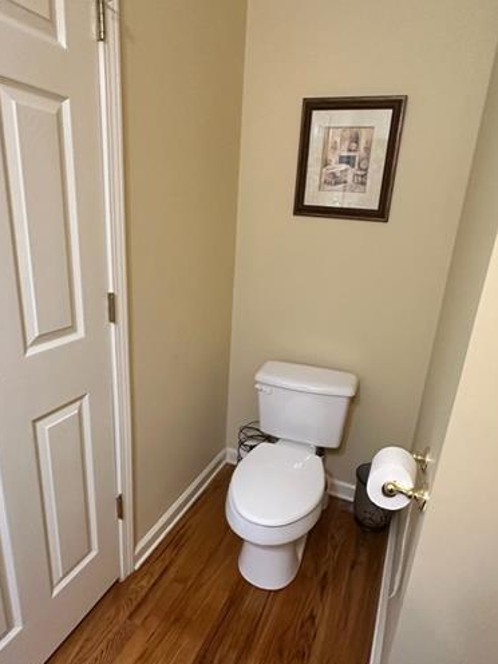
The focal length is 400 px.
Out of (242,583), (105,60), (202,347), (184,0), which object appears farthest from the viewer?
(202,347)

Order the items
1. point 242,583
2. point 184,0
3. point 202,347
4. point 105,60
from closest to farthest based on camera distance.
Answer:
point 105,60 → point 184,0 → point 242,583 → point 202,347

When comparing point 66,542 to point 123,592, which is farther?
point 123,592

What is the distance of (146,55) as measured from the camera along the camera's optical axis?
1.18 meters

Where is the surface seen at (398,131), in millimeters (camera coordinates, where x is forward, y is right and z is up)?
(1542, 567, 756)

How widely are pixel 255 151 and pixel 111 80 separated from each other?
850mm

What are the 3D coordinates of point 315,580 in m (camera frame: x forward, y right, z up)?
(1.55, 0.26, -0.97)

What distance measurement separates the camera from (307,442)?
5.81 ft

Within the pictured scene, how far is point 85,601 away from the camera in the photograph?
1.32 meters

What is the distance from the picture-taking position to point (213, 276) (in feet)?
5.83

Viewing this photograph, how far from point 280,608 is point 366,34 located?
6.99 ft

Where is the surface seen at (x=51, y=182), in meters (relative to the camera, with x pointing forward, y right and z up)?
(0.96, -0.47, 0.35)

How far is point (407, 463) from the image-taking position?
36.1 inches

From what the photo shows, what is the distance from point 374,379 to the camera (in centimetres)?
181

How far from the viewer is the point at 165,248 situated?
4.61ft

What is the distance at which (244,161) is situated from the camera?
1.82m

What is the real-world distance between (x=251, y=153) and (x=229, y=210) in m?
0.27

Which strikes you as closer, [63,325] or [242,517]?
[63,325]

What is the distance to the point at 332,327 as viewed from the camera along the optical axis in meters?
1.84

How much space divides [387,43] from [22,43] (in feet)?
4.14

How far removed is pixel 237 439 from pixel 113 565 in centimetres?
92

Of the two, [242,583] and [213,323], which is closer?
[242,583]

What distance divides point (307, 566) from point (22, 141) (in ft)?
5.59
